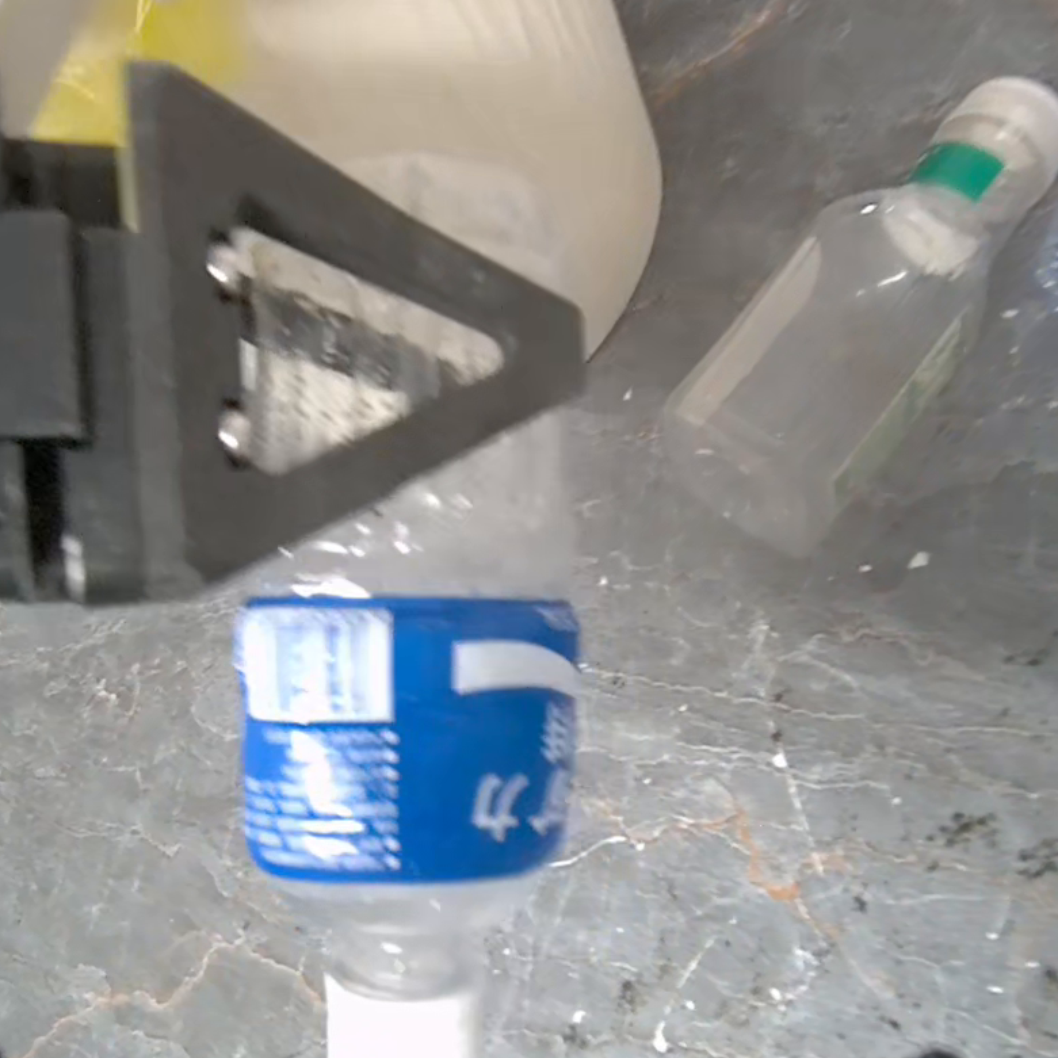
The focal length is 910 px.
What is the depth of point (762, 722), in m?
0.31
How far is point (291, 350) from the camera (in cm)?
13.5
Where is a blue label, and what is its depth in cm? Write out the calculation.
Location: (411, 701)
Endpoints: (244, 740), (575, 740)
Span in the image = 575 - 244 = 331 px
Physical span ≈ 5.9 cm
Distance = focal length * physical span / span in the image = 910 * 5.9 / 331 = 16.2 cm
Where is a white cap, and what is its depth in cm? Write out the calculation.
Location: (401, 1046)
Endpoints: (326, 1042), (477, 1057)
Span in the image = sqrt((477 - 326)^2 + (1057 - 1042)^2) = 152 px
Physical span ≈ 2.9 cm
Distance = focal length * physical span / span in the image = 910 * 2.9 / 152 = 17.4 cm
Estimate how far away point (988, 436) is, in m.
0.31
